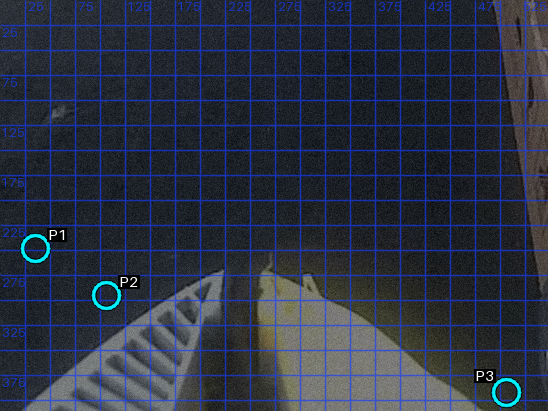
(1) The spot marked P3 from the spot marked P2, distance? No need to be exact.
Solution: 12 centimetres
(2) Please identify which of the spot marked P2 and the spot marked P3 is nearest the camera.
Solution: The spot marked P3
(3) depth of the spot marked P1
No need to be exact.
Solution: 25 centimetres
